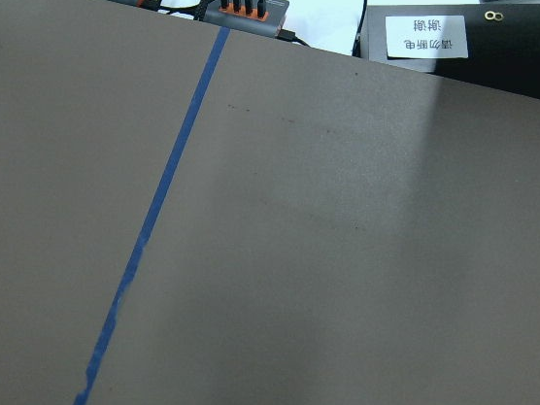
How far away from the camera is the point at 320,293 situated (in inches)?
14.67

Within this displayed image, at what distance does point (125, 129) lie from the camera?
1.385 feet

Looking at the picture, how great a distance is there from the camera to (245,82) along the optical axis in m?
0.429

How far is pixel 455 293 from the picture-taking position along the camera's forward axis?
368 mm

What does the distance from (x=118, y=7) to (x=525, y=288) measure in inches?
18.18

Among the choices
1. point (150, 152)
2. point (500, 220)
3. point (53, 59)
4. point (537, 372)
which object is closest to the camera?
point (537, 372)

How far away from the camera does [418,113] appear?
41.2 centimetres

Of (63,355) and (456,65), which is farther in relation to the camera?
(456,65)

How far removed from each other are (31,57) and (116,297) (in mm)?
262

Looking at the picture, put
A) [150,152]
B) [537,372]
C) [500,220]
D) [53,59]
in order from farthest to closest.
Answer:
[53,59], [150,152], [500,220], [537,372]

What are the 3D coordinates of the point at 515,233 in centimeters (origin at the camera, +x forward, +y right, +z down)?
(37.9, 20.4, 2.6)

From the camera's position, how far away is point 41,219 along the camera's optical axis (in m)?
0.402

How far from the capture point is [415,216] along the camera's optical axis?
0.387 meters

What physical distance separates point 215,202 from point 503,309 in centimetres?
25.4

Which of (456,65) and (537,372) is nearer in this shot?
(537,372)

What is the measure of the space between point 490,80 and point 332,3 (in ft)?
0.718

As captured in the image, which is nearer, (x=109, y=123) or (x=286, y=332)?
(x=286, y=332)

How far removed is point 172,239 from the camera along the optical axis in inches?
15.39

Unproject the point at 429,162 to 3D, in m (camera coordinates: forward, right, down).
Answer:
(0.399, 0.140, -0.035)

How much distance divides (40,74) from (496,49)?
1.497 feet

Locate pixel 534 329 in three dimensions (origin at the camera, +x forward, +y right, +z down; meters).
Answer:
(0.358, 0.209, 0.101)

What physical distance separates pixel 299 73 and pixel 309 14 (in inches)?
6.71

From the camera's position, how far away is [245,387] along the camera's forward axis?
355 mm
